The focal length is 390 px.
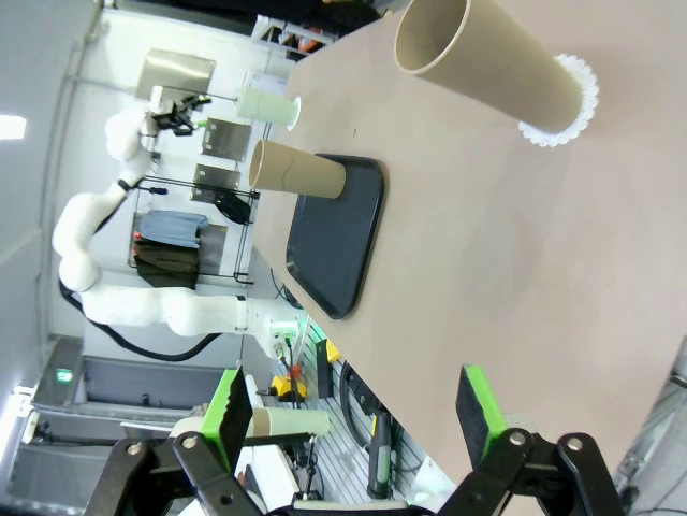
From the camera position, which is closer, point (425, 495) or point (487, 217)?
point (487, 217)

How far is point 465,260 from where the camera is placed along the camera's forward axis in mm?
403

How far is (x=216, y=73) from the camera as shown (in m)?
3.77

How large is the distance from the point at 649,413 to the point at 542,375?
10.6 centimetres

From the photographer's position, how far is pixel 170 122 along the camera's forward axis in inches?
39.41

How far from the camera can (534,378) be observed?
0.31m

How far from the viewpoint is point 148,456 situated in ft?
0.29

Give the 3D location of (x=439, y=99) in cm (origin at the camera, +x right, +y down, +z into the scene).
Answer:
(12.3, -22.3, 46.7)

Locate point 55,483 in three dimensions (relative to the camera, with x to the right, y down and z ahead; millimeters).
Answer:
(-2451, 1798, 2239)

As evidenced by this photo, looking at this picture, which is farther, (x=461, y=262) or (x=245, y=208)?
(x=245, y=208)

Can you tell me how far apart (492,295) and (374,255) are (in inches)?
9.19

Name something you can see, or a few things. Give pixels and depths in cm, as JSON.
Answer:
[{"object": "tray", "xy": [335, 231], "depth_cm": 68.4}, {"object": "brown cup", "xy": [499, 65], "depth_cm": 22.8}, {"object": "mint cup", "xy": [268, 105], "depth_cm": 95.4}]

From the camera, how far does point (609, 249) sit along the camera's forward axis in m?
0.26

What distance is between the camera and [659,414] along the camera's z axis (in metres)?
0.27

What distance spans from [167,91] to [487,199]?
13.935 ft

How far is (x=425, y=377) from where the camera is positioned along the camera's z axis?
0.43 metres

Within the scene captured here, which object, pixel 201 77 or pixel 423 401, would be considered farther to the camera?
pixel 201 77

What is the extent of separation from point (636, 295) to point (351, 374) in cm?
67.3
